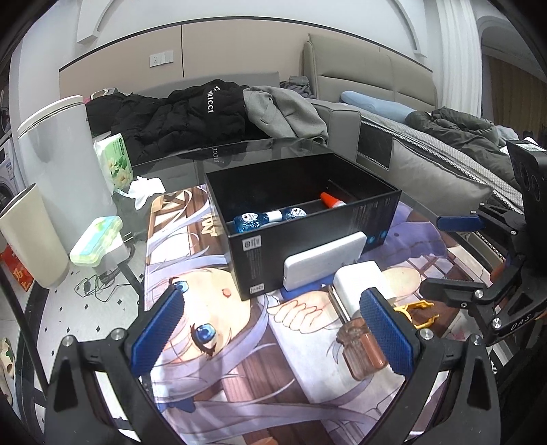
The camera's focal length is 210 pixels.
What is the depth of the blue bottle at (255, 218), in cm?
25.4
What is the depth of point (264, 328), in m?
0.15
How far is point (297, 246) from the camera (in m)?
0.16
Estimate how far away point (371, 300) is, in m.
0.10
